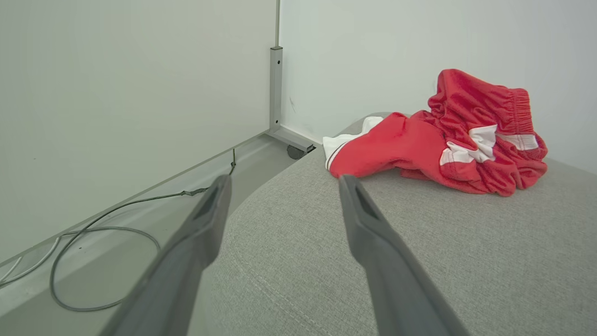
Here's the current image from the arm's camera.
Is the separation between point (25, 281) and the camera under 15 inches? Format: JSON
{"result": false}
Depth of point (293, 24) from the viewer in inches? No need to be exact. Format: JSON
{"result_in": 32}
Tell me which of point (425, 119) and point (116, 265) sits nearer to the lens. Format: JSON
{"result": "point (425, 119)"}
